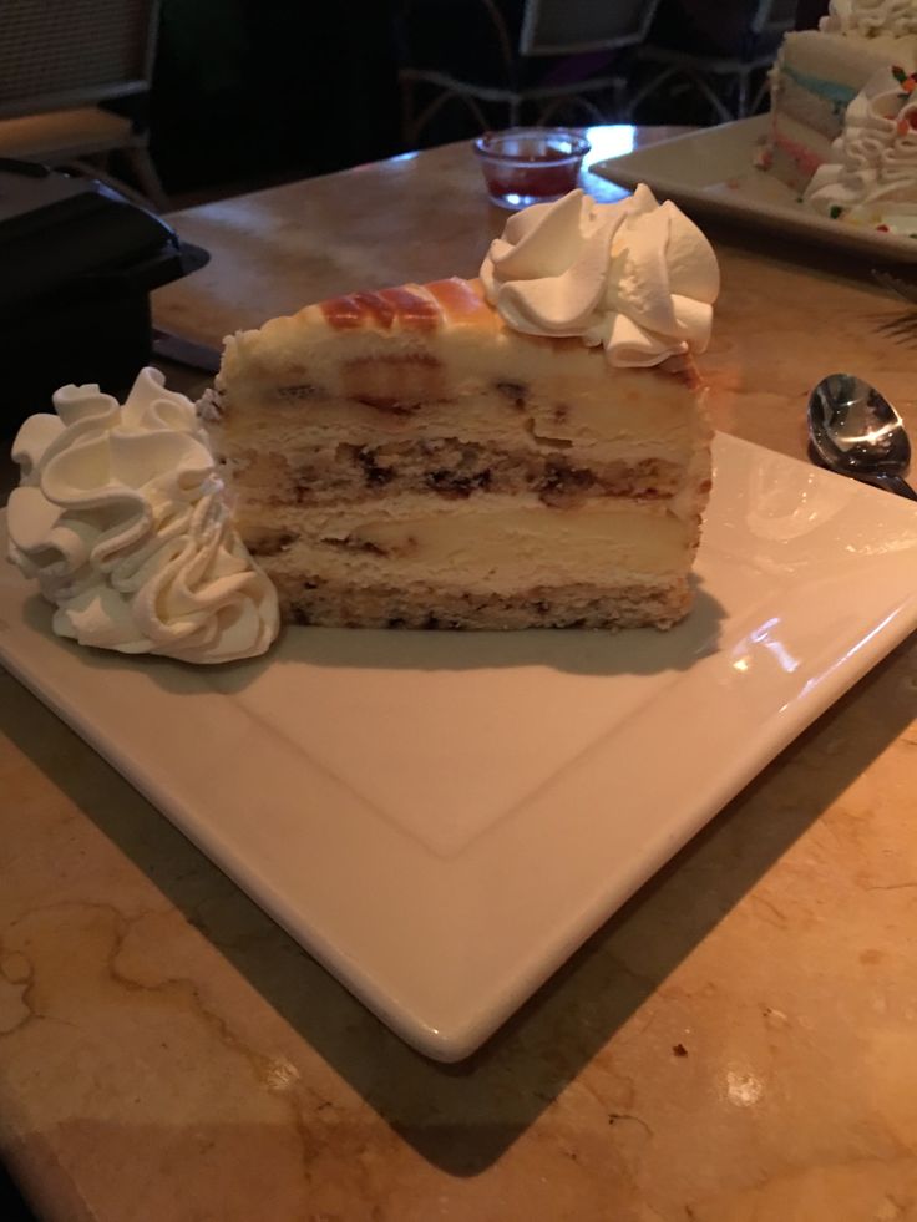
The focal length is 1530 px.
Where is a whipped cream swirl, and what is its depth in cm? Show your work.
Position in the image: (136, 528)
Endpoints: (54, 396), (223, 660)
Apparent span = √((223 − 54)² + (660 − 396)²) = 313 px
True span ≈ 7.3 cm
Depth = focal length × true span ÷ apparent span = 1530 × 7.3 ÷ 313 = 35.7 cm
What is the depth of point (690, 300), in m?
0.34
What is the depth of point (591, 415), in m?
0.35
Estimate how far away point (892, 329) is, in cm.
52.3
